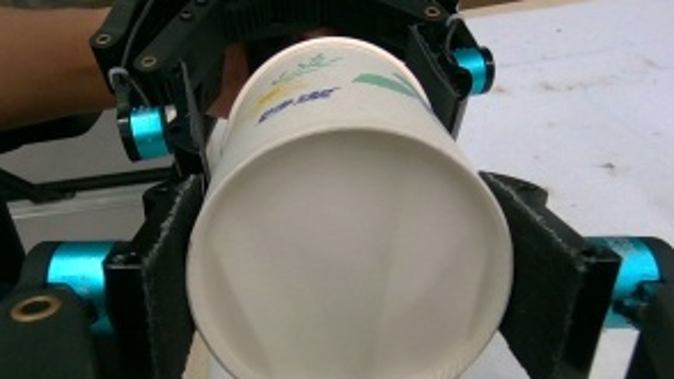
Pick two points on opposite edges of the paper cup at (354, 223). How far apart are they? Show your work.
True span ≈ 5.3 cm
Opposite edges: (200, 326), (461, 154)
Span in pixels = √((461 − 200)² + (326 − 154)²) = 313 px
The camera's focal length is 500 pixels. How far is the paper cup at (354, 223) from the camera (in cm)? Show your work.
Distance = focal length × true span ÷ span in pixels = 500 × 5.3 ÷ 313 = 8.5 cm
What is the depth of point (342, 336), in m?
0.088
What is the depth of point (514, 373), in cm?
21.4
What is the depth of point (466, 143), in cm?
35.7
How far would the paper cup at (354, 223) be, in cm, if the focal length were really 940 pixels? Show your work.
Distance = focal length × true span ÷ span in pixels = 940 × 5.3 ÷ 313 = 15.9 cm
